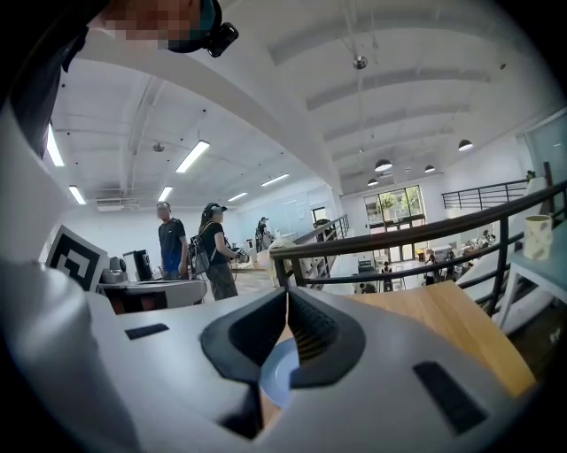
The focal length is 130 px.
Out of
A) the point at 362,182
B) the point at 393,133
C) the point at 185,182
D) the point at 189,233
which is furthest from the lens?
the point at 362,182

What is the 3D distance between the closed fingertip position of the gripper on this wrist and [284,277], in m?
0.89

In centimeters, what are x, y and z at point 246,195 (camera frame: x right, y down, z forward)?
(-187.2, -121.1, 572.9)

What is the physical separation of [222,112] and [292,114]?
5.284 feet

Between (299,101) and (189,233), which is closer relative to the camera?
(299,101)

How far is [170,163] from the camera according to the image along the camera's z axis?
2695 mm

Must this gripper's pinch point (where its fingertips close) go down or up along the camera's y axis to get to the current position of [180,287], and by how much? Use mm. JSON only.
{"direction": "down", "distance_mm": 27}

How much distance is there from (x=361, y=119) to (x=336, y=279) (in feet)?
12.83

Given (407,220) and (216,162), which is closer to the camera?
(216,162)

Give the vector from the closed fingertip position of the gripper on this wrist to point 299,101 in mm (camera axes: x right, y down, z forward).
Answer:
(224, -2377, 1916)

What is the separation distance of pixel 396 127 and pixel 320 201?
3557 millimetres

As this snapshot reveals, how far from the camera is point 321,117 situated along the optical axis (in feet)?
8.59

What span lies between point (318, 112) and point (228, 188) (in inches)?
177.99

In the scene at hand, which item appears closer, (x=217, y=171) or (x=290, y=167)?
(x=217, y=171)

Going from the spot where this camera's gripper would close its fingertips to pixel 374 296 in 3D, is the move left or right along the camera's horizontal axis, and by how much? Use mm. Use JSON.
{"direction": "right", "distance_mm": 397}

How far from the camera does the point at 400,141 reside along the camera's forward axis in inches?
126.83

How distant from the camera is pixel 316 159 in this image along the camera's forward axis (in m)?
2.60

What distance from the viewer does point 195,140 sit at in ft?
7.88

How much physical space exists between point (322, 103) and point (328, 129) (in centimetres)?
89.2

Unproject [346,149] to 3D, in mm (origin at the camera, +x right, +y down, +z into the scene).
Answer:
(1940, -2405, 3898)

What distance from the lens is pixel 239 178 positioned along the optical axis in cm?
486.2

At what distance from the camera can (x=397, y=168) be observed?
14.420ft

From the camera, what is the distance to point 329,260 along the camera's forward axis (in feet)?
6.89

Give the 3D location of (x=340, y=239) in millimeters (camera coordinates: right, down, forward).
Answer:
(285, 95, 695)

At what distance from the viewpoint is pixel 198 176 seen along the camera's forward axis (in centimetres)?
385.7

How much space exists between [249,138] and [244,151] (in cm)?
55.8

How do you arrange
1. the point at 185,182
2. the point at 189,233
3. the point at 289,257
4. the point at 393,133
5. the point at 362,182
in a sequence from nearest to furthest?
the point at 289,257 < the point at 393,133 < the point at 185,182 < the point at 189,233 < the point at 362,182
